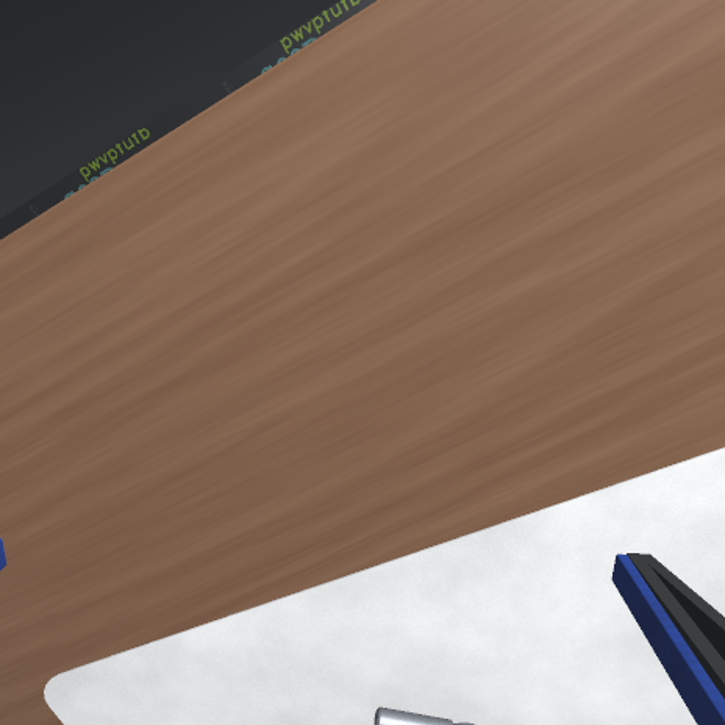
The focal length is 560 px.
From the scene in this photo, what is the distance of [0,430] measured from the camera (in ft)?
0.682

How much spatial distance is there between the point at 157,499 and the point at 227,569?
4.1cm

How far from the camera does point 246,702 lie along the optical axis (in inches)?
9.89

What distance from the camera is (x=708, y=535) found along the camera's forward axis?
21.5 cm

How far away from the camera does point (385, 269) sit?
0.601 feet

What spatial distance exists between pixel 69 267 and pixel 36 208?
71.0cm

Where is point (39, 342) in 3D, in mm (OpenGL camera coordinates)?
(-111, 7, -195)

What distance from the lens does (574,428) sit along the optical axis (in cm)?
20.2

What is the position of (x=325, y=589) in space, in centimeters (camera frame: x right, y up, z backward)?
(-1.5, -9.2, -22.9)

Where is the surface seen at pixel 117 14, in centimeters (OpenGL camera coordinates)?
(-18.2, 26.0, -41.6)

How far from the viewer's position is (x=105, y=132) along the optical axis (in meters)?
0.668

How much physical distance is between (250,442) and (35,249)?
0.096 metres

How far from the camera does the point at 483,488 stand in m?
0.211

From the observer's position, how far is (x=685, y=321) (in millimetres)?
186

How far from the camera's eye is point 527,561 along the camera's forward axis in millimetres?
222

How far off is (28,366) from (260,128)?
0.116m
